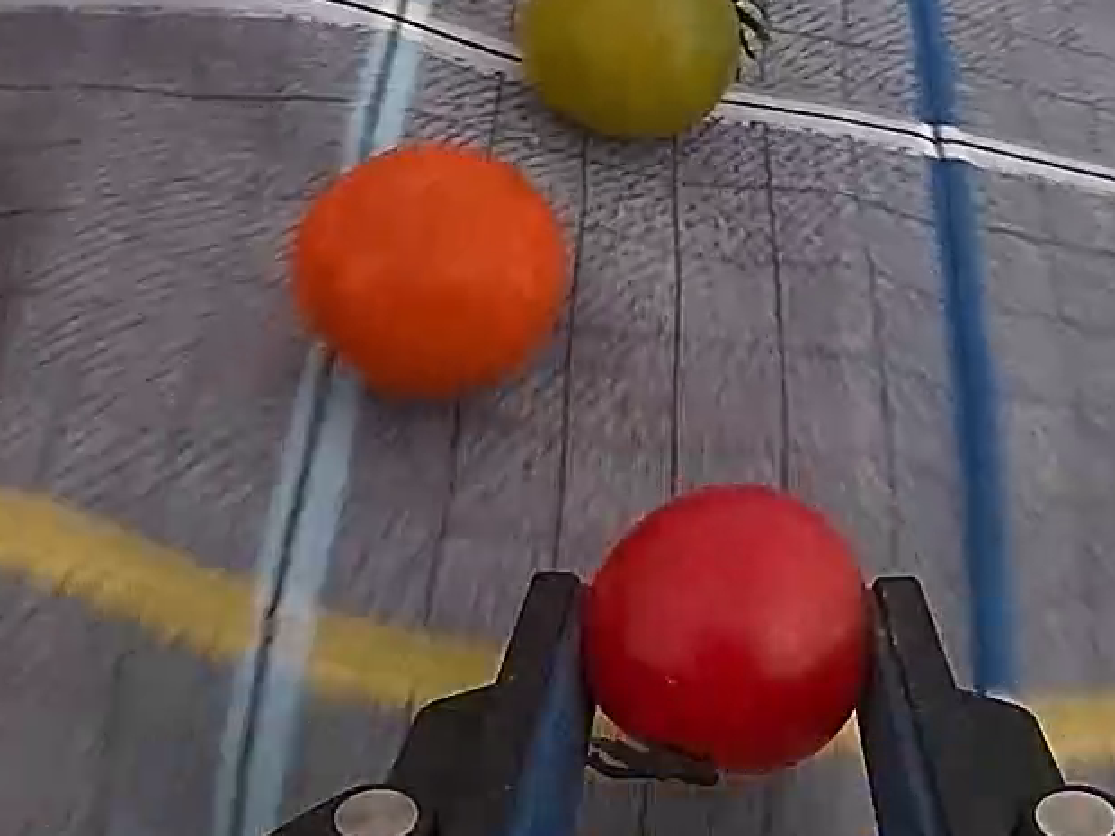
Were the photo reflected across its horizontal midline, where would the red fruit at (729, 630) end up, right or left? Right
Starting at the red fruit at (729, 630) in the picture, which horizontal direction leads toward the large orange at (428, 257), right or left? Left
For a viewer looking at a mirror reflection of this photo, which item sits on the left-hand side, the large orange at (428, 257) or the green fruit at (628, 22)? The green fruit
